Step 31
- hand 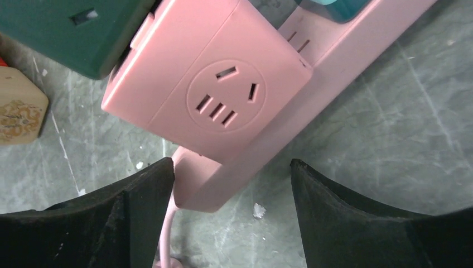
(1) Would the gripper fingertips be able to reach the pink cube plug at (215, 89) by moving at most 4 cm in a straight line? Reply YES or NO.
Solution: NO
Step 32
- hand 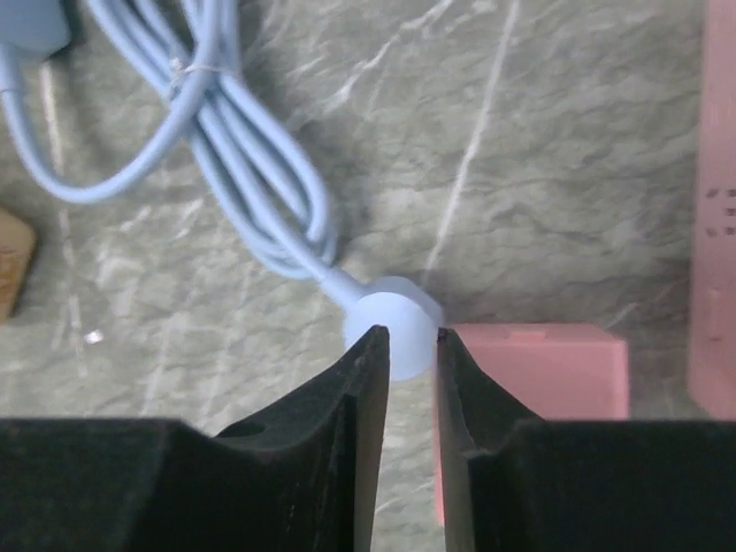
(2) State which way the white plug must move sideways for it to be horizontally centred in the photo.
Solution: right
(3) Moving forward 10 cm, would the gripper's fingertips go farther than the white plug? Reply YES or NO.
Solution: NO
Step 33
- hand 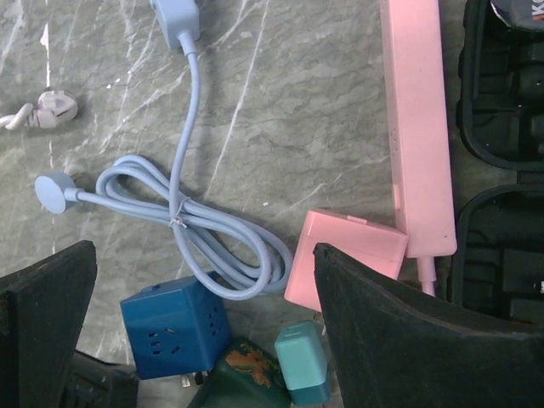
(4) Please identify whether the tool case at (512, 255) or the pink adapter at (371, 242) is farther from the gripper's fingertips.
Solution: the tool case
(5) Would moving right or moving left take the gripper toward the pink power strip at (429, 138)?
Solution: right
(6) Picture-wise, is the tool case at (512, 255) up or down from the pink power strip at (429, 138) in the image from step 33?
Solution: down
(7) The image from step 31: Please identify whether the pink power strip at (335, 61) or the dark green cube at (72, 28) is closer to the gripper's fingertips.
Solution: the pink power strip
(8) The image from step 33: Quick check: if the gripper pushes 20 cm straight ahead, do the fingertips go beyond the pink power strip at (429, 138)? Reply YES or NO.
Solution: YES
